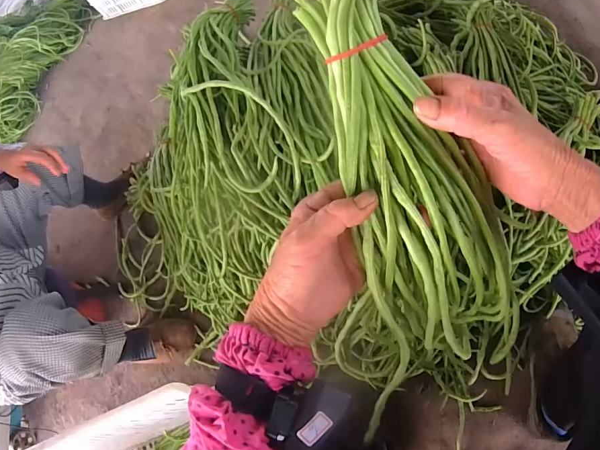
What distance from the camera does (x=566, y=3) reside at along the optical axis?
0.770m

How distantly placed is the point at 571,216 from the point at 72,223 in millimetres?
1203

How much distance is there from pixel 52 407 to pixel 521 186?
1.277 metres

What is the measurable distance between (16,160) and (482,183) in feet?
2.384

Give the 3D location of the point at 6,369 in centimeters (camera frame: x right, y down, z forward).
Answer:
(-55.8, 26.0, 59.5)

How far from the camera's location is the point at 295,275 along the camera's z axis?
0.278 m

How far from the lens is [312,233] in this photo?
0.271 m

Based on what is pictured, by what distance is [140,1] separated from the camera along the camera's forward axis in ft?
4.259

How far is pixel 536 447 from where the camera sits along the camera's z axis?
548mm

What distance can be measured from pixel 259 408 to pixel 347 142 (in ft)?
0.643

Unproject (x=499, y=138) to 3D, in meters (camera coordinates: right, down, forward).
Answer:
(0.120, -0.054, 0.227)

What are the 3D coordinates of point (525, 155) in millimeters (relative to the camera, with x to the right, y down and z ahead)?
(139, -45, 227)

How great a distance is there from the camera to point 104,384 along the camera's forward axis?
910 mm

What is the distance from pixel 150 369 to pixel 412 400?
58.6cm

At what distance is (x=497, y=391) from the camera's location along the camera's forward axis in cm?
60.1

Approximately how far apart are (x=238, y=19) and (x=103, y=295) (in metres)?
0.746

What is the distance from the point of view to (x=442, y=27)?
0.692m

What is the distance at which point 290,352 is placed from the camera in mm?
284
